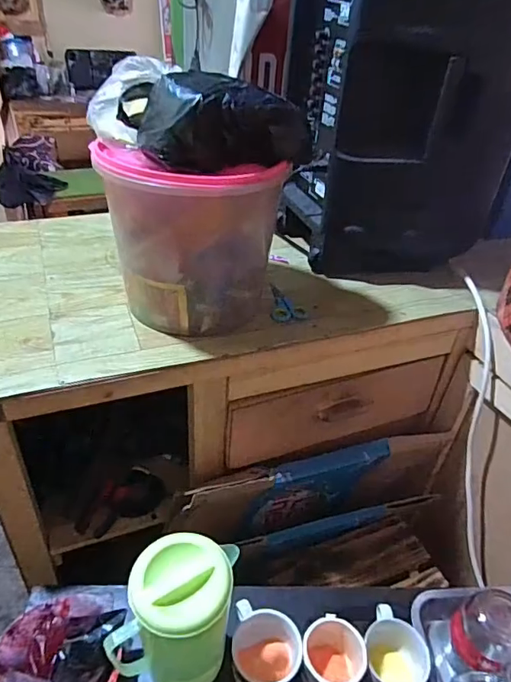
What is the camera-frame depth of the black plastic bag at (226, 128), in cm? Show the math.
Edge pixels: (119, 120), (306, 120)
Physical size across the line of sight ≈ 23.1 cm
Size in pixels = 306 − 119 = 187 px
Focal length ≈ 490 px
Distance from the camera = focal length × physical size / size in pixels = 490 × 23.1 / 187 = 60.5 cm
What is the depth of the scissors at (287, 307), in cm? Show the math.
Edge pixels: (270, 288), (306, 318)
Physical size across the line of sight ≈ 7.7 cm
Size in pixels = √((306 − 270)² + (318 − 288)²) = 47 px
Distance from the camera = focal length × physical size / size in pixels = 490 × 7.7 / 47 = 80.3 cm
